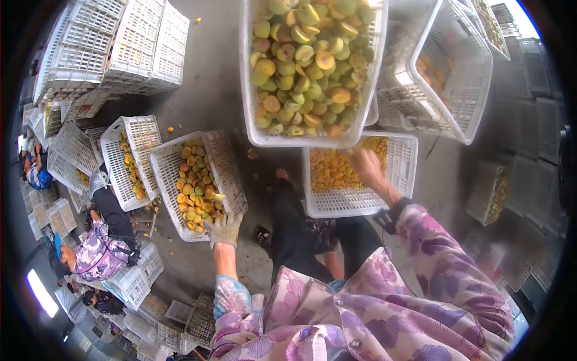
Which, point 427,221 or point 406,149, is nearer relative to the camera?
point 427,221

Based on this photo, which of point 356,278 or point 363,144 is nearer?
point 356,278

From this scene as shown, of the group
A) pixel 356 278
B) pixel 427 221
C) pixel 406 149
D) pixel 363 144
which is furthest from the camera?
pixel 363 144

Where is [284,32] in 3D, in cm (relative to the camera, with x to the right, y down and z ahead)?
(-1.7, -33.9, 35.2)

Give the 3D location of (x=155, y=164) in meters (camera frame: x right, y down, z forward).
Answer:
(-0.639, -0.043, 0.695)

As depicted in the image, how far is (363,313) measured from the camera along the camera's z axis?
0.667ft

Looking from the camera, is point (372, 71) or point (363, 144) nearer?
point (372, 71)

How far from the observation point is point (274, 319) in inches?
13.22

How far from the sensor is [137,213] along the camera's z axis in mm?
1052

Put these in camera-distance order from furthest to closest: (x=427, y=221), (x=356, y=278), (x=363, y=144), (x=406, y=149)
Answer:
(x=363, y=144), (x=406, y=149), (x=356, y=278), (x=427, y=221)

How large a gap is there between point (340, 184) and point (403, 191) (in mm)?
338

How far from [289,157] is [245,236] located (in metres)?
0.580

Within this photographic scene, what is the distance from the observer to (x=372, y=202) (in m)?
0.822

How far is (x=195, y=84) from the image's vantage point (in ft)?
2.862

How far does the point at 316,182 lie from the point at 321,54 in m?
0.667

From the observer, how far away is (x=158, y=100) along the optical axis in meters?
0.859

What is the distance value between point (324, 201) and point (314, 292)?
1.742 feet

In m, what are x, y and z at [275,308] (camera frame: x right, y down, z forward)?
(-0.037, 0.322, 0.353)

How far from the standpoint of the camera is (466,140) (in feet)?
1.195

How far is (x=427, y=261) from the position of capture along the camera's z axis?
0.817ft

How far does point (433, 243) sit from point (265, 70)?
0.565 m

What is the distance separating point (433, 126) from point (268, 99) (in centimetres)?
57.2

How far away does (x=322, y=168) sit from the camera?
0.939m
